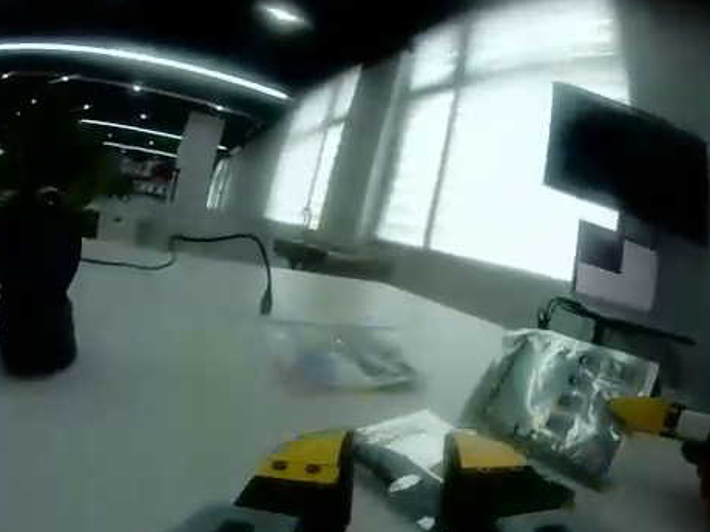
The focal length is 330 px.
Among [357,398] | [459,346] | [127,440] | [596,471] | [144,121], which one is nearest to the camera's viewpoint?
[127,440]

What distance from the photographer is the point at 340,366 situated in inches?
13.90

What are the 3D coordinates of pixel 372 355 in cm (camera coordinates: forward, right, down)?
(38.0, 2.0, 10.7)

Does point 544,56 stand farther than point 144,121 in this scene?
No

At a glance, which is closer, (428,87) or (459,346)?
(459,346)

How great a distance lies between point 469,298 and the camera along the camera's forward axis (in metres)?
1.635

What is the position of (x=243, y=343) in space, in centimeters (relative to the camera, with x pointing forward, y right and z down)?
(37.3, -13.7, 9.1)

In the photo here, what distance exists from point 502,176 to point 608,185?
0.897 m

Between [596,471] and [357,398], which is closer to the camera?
[596,471]

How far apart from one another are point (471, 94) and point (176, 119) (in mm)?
4613

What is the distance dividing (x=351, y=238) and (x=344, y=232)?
0.121 metres

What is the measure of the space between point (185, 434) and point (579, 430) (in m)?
0.295

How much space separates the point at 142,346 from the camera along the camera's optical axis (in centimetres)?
28.4

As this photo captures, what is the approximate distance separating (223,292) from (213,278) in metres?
0.131

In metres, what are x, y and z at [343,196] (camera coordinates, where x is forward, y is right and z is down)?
(2.719, -0.103, -0.585)

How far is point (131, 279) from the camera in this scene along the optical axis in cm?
52.7

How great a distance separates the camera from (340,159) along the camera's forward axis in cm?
285.8

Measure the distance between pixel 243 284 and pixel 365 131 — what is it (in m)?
2.222

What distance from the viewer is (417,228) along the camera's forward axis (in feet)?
6.815

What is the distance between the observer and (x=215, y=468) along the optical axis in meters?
0.153

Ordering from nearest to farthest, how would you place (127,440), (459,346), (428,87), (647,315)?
(127,440), (459,346), (647,315), (428,87)

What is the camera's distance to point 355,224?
2497mm

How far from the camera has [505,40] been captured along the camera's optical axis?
1560 mm
